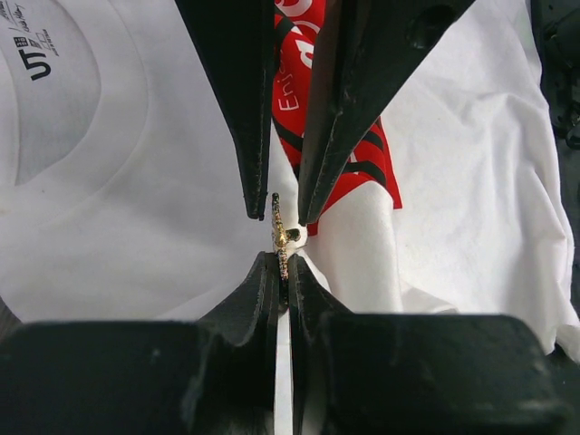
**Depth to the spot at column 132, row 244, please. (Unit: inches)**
~6.7 inches.

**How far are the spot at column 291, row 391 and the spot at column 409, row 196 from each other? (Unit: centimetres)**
~14.5 centimetres.

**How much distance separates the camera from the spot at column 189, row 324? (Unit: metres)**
~0.034 metres.

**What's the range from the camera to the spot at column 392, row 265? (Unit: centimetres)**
~16.4 centimetres.

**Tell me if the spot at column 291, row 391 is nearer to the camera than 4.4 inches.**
No.

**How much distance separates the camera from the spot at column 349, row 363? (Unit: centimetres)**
~3.2 centimetres.

